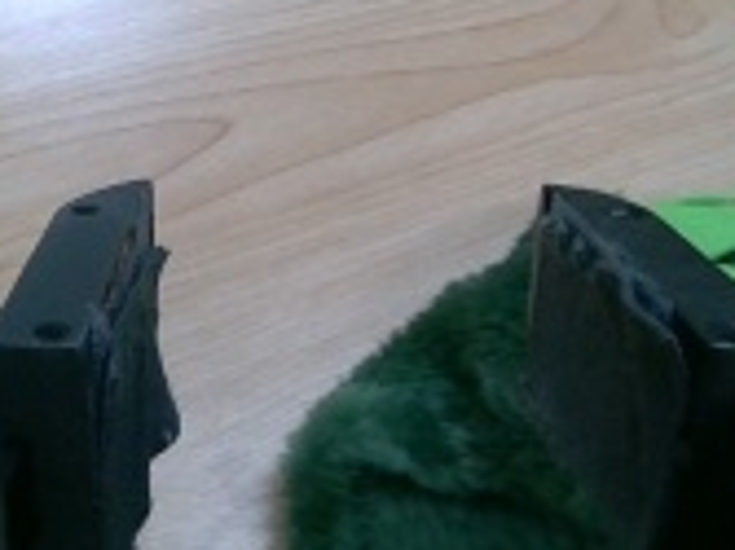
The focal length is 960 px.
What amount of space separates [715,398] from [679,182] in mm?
125

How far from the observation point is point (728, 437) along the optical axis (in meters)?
0.076

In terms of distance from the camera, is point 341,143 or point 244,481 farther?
point 341,143

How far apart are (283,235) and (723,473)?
0.101m

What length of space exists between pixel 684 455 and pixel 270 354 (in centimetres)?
8.7

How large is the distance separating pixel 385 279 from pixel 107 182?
0.169 feet

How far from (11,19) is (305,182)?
0.067 m

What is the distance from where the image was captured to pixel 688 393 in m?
0.076

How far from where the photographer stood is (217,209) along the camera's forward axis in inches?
6.54

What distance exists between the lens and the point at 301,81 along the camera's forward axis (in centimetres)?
18.6

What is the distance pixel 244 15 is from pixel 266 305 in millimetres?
68

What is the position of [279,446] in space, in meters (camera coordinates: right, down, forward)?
(-0.014, 0.026, 0.146)

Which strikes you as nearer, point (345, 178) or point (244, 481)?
point (244, 481)

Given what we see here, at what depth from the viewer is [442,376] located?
0.131 metres

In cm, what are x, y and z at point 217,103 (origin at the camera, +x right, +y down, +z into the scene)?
(-2.9, -3.3, 17.8)

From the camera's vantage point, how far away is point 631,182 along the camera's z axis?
0.190 m

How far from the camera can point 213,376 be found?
0.150 meters

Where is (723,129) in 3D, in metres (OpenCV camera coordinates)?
(0.071, -0.030, 0.202)

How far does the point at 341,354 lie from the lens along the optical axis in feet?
0.514

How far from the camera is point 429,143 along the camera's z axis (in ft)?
0.605
